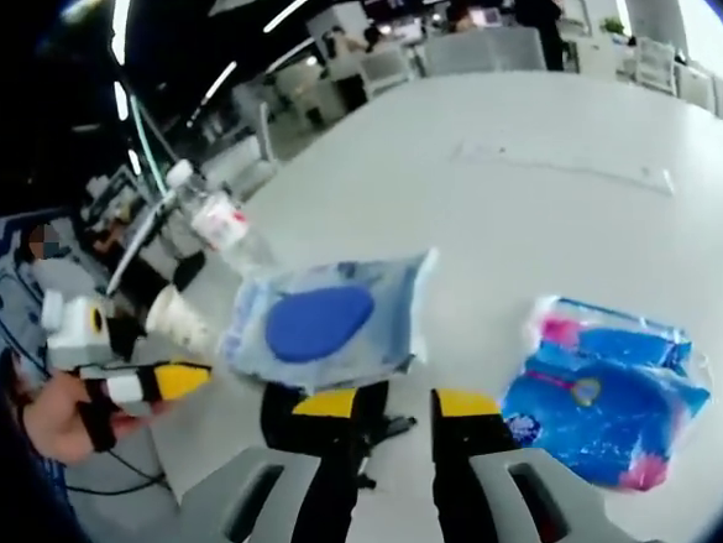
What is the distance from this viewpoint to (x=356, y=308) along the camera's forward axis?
0.665 feet

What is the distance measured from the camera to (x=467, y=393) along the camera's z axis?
0.091m

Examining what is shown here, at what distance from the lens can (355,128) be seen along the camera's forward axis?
57.0cm

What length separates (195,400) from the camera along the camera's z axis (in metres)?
0.238

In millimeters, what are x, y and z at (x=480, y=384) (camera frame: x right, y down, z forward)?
(71, 69, 138)

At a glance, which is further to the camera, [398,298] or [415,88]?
[415,88]

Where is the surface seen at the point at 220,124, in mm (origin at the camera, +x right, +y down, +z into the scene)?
(-2376, -2380, 3348)

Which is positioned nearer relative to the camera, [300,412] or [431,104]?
[300,412]

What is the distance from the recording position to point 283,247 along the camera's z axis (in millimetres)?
340

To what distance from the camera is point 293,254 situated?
1.044 ft

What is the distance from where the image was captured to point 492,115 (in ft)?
1.151

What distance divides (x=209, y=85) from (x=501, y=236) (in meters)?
4.868

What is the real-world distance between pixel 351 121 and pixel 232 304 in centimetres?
57.4

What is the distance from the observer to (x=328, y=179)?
0.419 metres

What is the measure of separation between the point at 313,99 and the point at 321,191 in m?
3.819

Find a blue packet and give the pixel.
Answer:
(609,397)

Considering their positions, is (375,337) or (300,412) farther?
(375,337)

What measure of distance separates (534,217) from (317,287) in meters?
0.212
